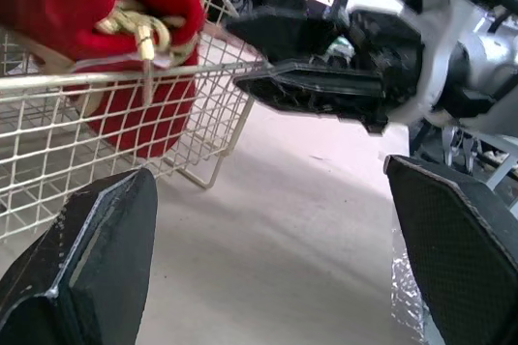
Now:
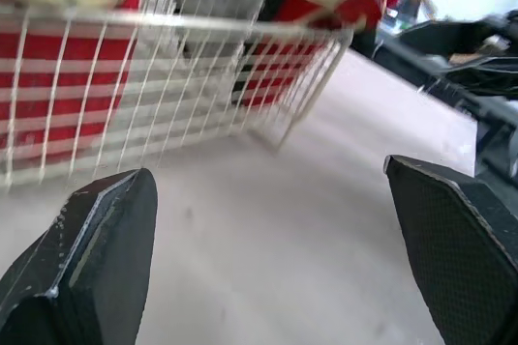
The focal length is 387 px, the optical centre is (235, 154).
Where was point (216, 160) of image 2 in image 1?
hidden
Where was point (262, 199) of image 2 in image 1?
[191, 250]
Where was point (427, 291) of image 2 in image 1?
on the gripper
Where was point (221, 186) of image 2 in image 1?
hidden
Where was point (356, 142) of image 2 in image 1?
[291, 166]
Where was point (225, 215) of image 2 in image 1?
hidden
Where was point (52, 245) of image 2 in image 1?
on the gripper
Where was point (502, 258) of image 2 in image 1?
on the gripper
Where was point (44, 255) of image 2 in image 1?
on the gripper
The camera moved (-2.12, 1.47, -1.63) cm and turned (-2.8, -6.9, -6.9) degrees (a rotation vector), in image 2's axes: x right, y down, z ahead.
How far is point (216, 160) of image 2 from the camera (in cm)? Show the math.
In image 1: hidden, so can't triangulate
Depth ≈ 25.5 cm
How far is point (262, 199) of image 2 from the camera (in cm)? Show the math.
In image 1: (191, 250)
Lens distortion: small
Corrected for the turn = (191, 250) rotated by (2.8, 6.9, 6.9) degrees = (228, 226)
Parallax in x = 228 − 262 = -34 px
Pixels from centre = 228 − 235 = -7 px
Depth = (focal length × move right − pixels from centre × move ahead) ÷ parallax = (387 × (-2.12) − (-7) × (-1.63)) ÷ (-34) = (-820.44 − 11.41) ÷ (-34) = -831.85 ÷ (-34) = 24.5 cm
